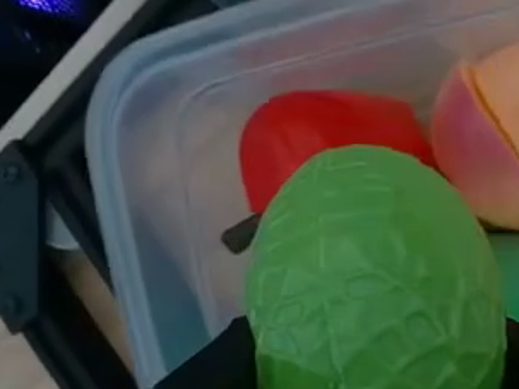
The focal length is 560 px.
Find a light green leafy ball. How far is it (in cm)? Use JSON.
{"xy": [374, 309], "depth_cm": 7.9}
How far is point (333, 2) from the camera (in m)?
0.110
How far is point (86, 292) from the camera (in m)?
0.248
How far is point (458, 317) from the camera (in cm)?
8.1
